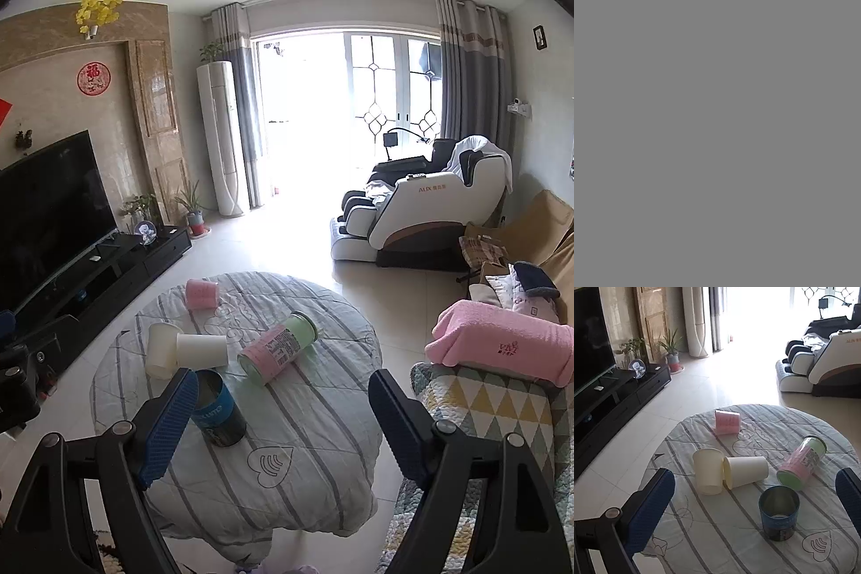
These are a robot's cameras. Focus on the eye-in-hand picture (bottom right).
Work out whether the pink cup @ (x=727, y=422) or the spot at (x=758, y=372) is the more distant one. -> the spot at (x=758, y=372)
What's the camera depth reading for the spot at (x=843, y=537)? -> 0.31 meters
Is the spot at (x=679, y=344) or the spot at (x=684, y=433) the nearer one? -> the spot at (x=684, y=433)
